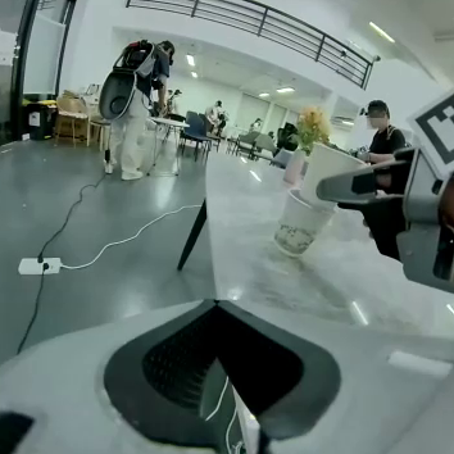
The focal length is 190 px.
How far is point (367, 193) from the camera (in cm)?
15.5
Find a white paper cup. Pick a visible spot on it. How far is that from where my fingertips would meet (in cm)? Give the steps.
Where the fingertips would meet: at (230, 293), depth ≈ 11.0 cm
White paper cup: at (303, 221), depth ≈ 25.3 cm
Forward = object depth − fingertip depth = 25.3 − 11.0 = 14.3 cm
Right of the fingertips ≈ 11.0 cm
Down from the fingertips ≈ -3.1 cm
Total distance = √(forward² + right² + down²) = √(14.3² + 11.0² + (-3.1)²) = 18.3 cm
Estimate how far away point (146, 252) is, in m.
1.189
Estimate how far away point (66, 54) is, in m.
2.324
